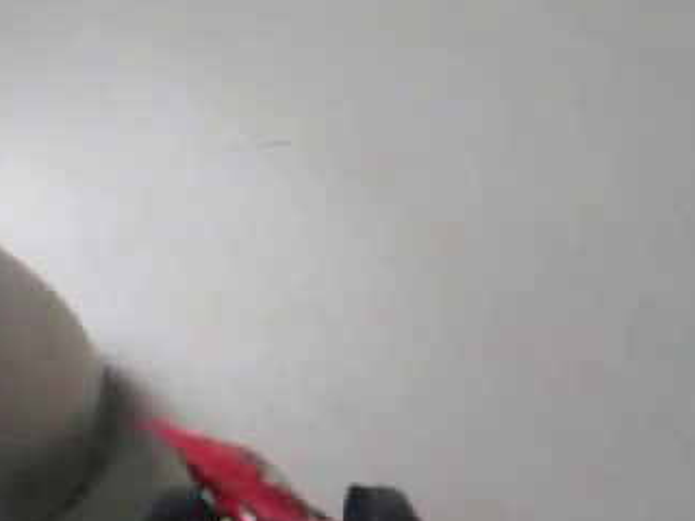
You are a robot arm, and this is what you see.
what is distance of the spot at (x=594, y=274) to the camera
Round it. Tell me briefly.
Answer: The camera is 0.28 meters from the spot at (x=594, y=274).
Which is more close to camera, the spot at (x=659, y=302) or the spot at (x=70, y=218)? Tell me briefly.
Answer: It looks like the spot at (x=659, y=302) is nearer.
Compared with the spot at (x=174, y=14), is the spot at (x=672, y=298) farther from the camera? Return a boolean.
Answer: False
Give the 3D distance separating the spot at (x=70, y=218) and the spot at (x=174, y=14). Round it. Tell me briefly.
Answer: 0.08 meters or so.
